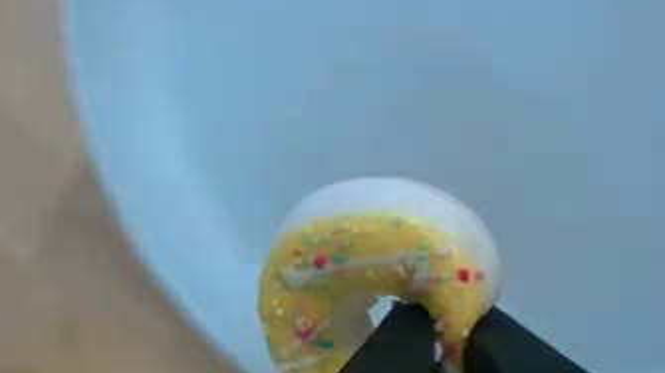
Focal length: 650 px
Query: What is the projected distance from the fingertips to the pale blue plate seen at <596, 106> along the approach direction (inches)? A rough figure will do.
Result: For the fingertips to be even with the pale blue plate seen at <596, 106>, the arm must advance 2 in.
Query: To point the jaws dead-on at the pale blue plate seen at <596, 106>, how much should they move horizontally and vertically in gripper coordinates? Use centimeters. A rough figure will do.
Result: To center the pale blue plate seen at <596, 106> on the tool axis, the gripper moves 3 cm to the right and 3 cm up.
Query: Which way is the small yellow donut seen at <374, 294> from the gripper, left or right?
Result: For alignment with the small yellow donut seen at <374, 294>, the direction of travel is left.
